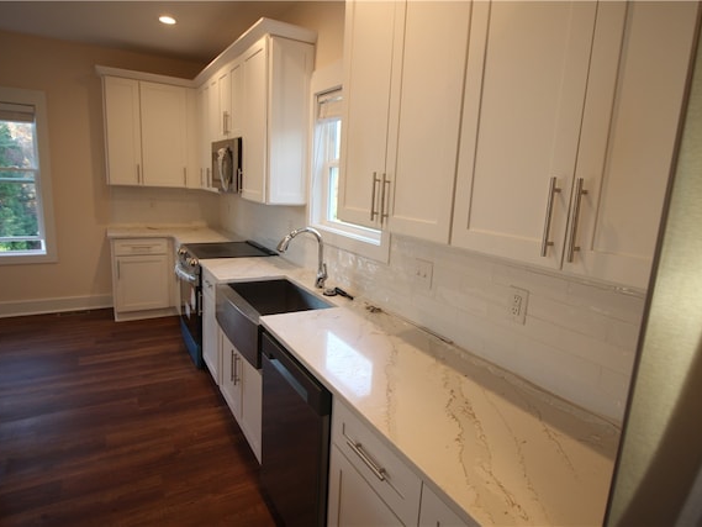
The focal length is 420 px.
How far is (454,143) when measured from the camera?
1.19 meters

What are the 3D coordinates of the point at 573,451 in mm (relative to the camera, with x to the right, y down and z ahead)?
(546, 460, 1012)

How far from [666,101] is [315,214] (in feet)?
7.31

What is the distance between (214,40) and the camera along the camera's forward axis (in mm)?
3791

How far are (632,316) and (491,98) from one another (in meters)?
0.67

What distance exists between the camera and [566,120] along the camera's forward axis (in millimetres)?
886

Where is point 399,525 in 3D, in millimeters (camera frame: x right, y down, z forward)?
(120, 648, 1028)

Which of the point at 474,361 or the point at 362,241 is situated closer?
the point at 474,361

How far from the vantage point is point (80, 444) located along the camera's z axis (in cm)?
232

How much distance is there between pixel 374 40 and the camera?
4.98 feet

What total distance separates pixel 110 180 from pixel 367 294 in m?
3.30

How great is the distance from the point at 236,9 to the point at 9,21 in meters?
2.10

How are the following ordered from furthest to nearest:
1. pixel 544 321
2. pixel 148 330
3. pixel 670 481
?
pixel 148 330 → pixel 544 321 → pixel 670 481

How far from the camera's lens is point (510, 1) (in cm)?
100

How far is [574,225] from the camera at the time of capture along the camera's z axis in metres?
0.87

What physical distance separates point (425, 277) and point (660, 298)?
4.24ft

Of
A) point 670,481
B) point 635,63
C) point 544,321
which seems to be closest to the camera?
point 670,481

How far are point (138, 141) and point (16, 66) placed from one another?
118 centimetres

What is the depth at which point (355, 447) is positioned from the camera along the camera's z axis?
119 centimetres

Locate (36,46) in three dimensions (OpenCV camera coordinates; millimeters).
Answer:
(-2929, -2023, 3907)

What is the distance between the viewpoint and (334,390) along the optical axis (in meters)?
1.27

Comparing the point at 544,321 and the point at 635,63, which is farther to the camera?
the point at 544,321

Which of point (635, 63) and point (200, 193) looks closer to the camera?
point (635, 63)
